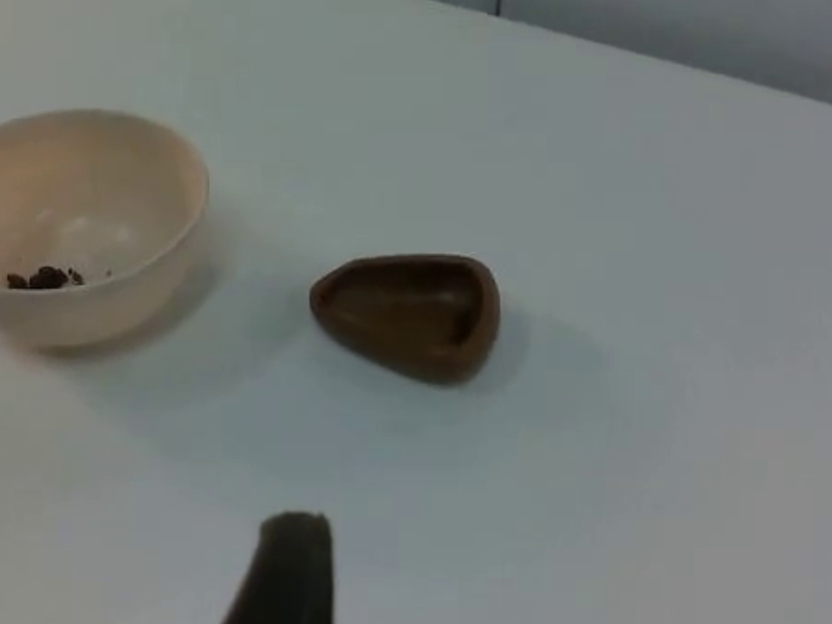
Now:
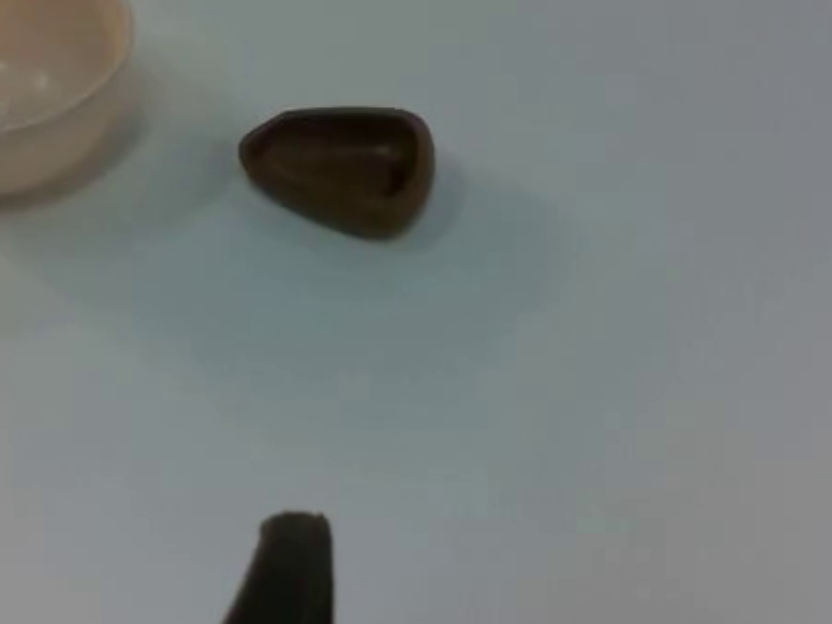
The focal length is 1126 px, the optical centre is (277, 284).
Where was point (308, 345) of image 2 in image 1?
[381, 490]
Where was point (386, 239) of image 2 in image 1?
[453, 385]
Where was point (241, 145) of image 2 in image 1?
[312, 292]
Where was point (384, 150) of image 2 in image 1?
[449, 297]
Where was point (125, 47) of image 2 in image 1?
[202, 205]
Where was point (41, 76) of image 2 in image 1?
[122, 230]
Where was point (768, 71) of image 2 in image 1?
[824, 213]
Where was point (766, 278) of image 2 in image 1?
out of view
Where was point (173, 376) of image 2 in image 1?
[250, 522]
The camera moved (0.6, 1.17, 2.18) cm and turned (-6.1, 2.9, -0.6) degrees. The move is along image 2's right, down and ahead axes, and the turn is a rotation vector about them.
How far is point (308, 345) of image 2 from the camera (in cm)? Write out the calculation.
Same point in image 1: (381, 490)
Lens distortion: small
With the camera's turn undone = (381, 490) rotated by (6.1, -2.9, 0.6) degrees = (321, 368)
Shift in y = 368 - 345 = 23 px
Pixels from centre = 368 - 284 = 84 px
Depth = (focal length * move down - pixels from centre * move ahead) / shift = (1126 * 1.17 - 84 * 2.18) / 23 = (1317.42 - 183.12) / 23 = 1134.3 / 23 = 49.3 cm
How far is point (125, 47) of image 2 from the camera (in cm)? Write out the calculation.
Same point in image 1: (202, 205)
Lens distortion: small
With the camera's turn undone = (202, 205) rotated by (6.1, -2.9, 0.6) degrees = (145, 81)
Shift in y = 81 - 47 = 34 px
Pixels from centre = 81 - 284 = -203 px
Depth = (focal length * move down - pixels from centre * move ahead) / shift = (1126 * 1.17 - (-203) * 2.18) / 34 = (1317.42 - (-442.54)) / 34 = 1759.96 / 34 = 51.8 cm
